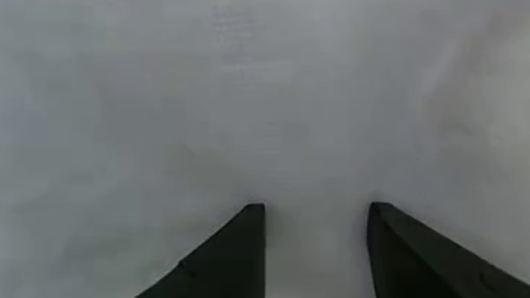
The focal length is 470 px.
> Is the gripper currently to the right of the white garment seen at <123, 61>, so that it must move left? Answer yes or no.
Yes
